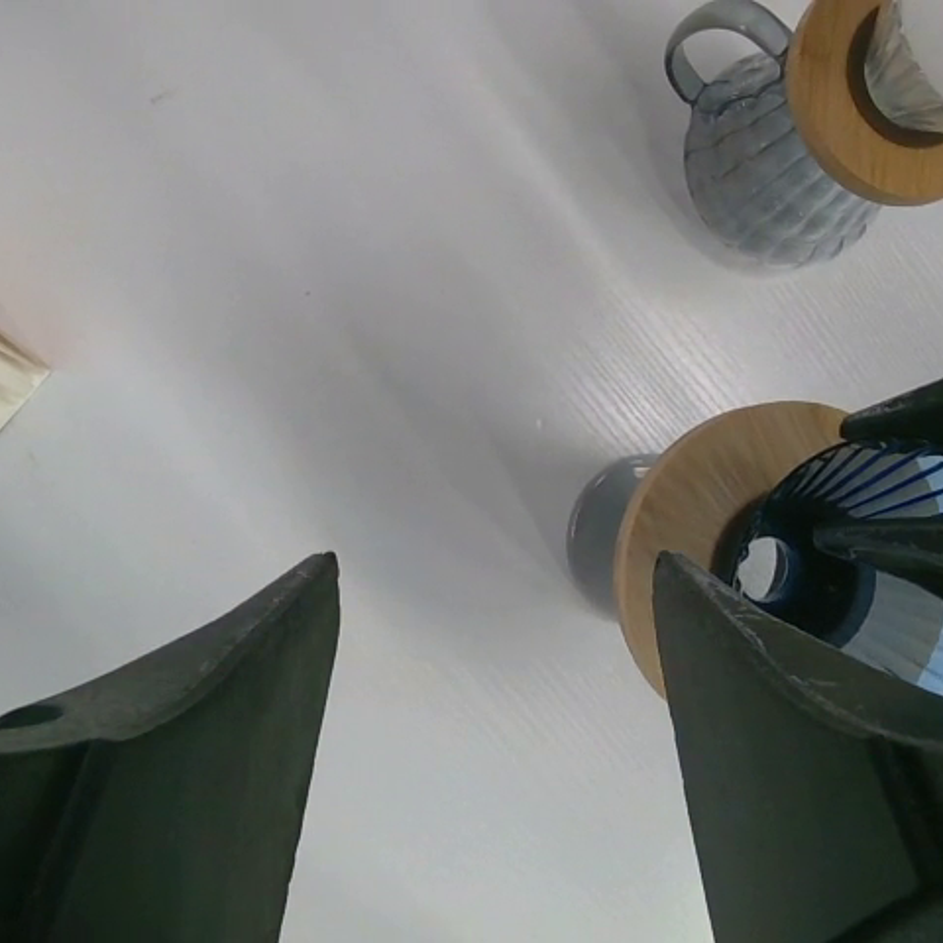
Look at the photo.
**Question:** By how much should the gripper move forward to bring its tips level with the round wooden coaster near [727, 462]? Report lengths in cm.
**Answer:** 8.6 cm

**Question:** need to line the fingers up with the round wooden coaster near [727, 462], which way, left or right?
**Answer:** right

